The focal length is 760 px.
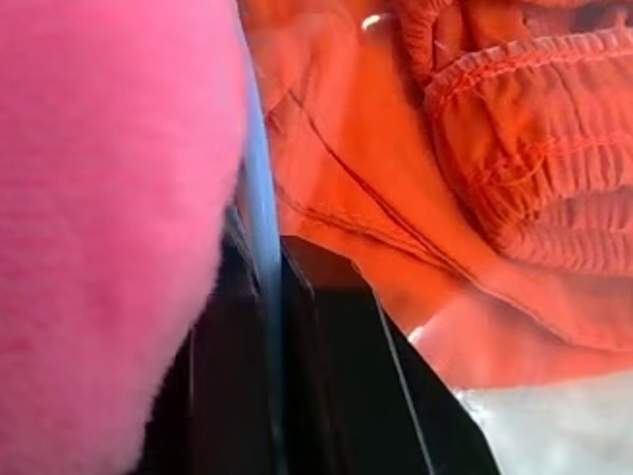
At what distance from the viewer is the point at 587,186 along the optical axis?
4.83 inches

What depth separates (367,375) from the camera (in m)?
0.07

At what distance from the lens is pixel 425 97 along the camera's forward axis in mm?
122

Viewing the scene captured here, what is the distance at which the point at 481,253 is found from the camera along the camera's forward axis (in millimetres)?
124

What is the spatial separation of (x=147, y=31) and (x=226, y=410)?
0.03 m

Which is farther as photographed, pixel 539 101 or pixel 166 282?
pixel 539 101

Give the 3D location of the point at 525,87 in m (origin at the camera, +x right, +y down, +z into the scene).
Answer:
(0.032, -0.023, 0.122)

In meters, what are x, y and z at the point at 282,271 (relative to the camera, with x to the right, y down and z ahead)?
(-0.004, 0.003, 0.079)

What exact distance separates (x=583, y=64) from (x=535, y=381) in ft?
0.17

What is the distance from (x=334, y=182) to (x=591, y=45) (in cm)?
4.9

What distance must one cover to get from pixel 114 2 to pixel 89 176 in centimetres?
1.3

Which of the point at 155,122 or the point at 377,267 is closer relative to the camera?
the point at 155,122

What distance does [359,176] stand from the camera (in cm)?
11.7

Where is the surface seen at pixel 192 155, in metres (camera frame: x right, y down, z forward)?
(-0.010, -0.006, 0.059)

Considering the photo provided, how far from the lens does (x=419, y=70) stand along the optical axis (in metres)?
0.12

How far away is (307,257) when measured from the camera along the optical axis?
0.257 ft

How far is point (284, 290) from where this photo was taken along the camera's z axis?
0.08 m

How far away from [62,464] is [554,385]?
10.2 centimetres

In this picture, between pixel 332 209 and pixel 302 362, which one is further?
pixel 332 209

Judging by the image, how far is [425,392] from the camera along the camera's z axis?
69 mm
